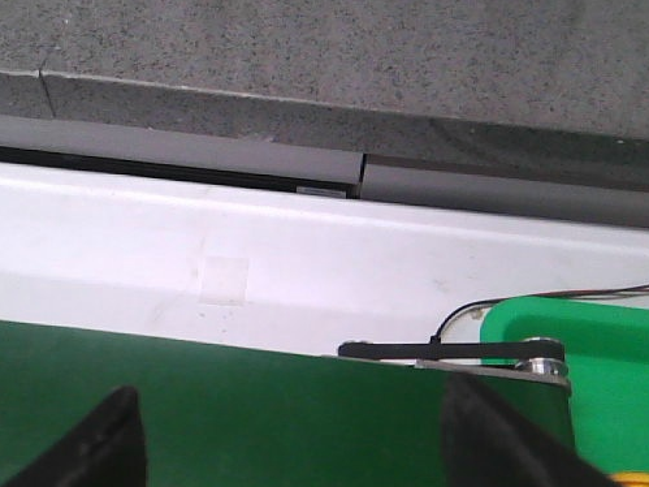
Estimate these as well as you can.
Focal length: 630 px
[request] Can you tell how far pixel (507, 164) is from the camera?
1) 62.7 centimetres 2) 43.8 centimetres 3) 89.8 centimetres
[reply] 2
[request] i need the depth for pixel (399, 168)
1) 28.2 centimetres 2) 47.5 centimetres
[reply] 2
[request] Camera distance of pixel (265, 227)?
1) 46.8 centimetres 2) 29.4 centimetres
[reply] 1
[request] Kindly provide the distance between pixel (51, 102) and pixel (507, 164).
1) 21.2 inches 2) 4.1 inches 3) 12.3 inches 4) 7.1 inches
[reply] 3
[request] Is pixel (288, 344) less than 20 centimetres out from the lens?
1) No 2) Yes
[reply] 1
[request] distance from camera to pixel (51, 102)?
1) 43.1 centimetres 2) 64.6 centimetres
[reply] 1
